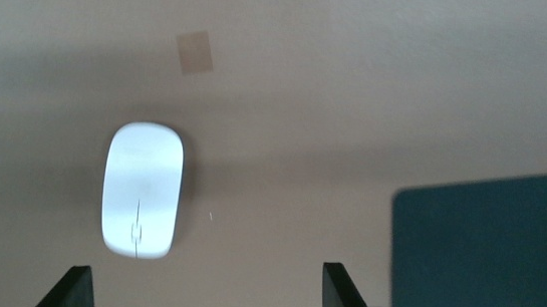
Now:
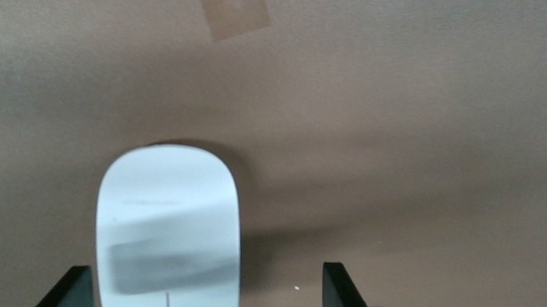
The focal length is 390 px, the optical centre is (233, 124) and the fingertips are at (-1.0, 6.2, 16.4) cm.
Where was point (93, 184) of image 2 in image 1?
[107, 138]
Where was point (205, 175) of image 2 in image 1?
[168, 145]
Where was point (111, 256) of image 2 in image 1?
[114, 177]
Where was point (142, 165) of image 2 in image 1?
[136, 133]
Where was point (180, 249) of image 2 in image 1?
[149, 181]
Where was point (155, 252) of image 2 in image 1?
[136, 180]
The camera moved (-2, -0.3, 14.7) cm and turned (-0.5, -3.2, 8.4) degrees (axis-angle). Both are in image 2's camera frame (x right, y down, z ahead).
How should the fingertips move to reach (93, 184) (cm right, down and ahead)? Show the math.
Same point in image 1: (107, 138)
Lens distortion: small
With the camera's turn undone = (107, 138) rotated by (0.5, 3.2, -8.4) degrees = (134, 151)
Parallax in x = 134 - 93 = 41 px
Pixels from centre = 134 - 233 = -99 px
Depth = (focal length * move right - pixels from centre * move ahead) / parallax = (390 * (-2) - (-99) * 14.7) / 41 = (-780 - (-1455.3)) / 41 = 675.3 / 41 = 16.5 cm
Right of the camera = (x - centre x) * depth / focal length = (93 - 233) * 16.5 / 390 = -5.9 cm
Down from the camera = (y - centre y) * depth / focal length = (184 - 124) * 16.5 / 390 = 2.5 cm
Offset = (right, down, depth) - fingertips = (-5.9, 2.5, 16.5) - (-1.0, 6.2, 16.4) = (-4.9, -3.7, 0.1) cm
Would the fingertips close on that exact spot? no
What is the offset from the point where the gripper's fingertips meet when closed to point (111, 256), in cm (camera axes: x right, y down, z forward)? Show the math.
Same point in image 1: (114, 177)
Lens distortion: small
With the camera's turn undone = (114, 177) rotated by (0.5, 3.2, -8.4) degrees = (146, 188)
Parallax in y = 188 - 256 = -68 px
Pixels from centre = 188 - 124 = 64 px
Depth = (focal length * move down - pixels from centre * move ahead) / parallax = (390 * (-0.3) - 64 * 14.7) / (-68) = (-117 - 940.8) / (-68) = -1057.8 / (-68) = 15.6 cm
Right of the camera = (x - centre x) * depth / focal length = (111 - 233) * 15.6 / 390 = -4.9 cm
Down from the camera = (y - centre y) * depth / focal length = (256 - 124) * 15.6 / 390 = 5.3 cm
Offset = (right, down, depth) - fingertips = (-4.9, 5.3, 15.6) - (-1.0, 6.2, 16.4) = (-3.9, -0.9, -0.8) cm
Would the fingertips close on that exact spot? maybe
